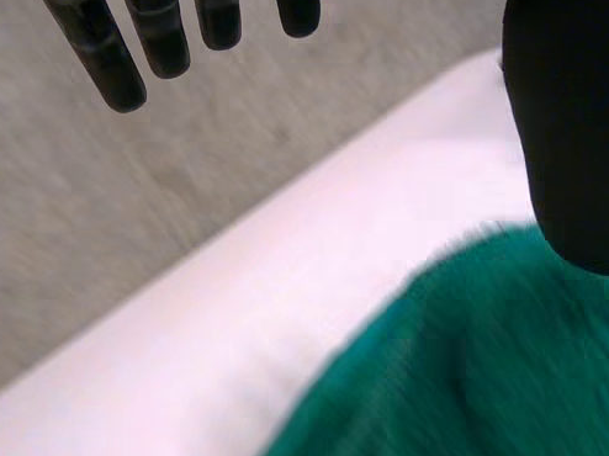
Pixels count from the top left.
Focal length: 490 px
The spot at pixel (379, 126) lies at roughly 0.804 meters from the camera.
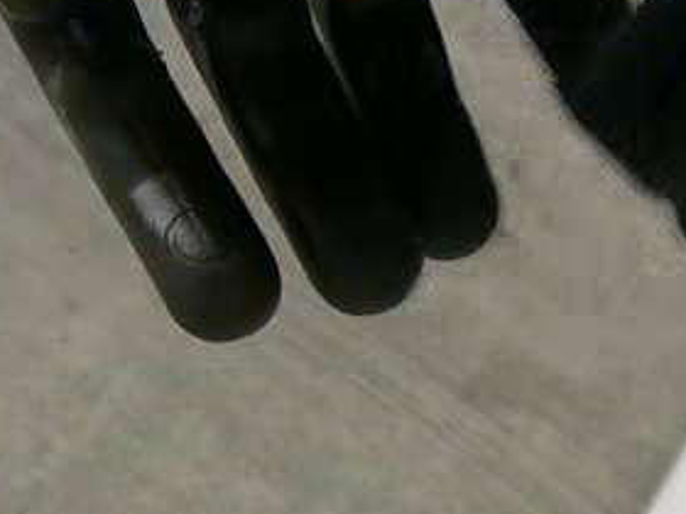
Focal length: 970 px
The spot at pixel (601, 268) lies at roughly 0.535 meters from the camera.
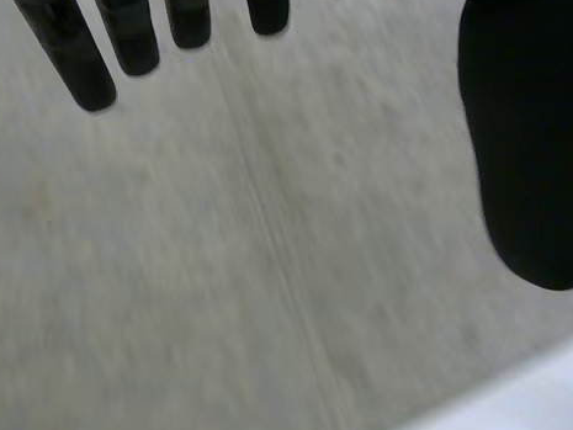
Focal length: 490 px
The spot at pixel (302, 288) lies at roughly 0.602 meters from the camera.
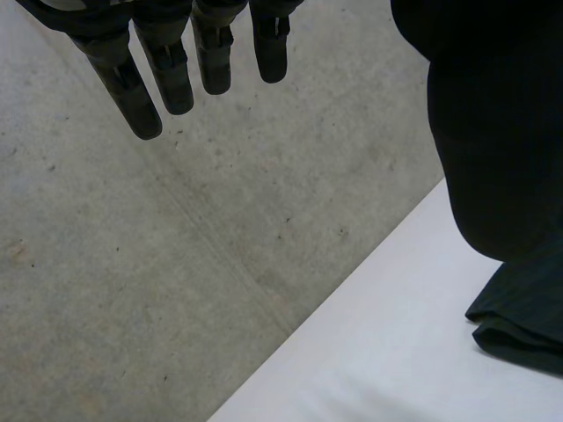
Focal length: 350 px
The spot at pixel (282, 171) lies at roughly 0.698 meters from the camera.
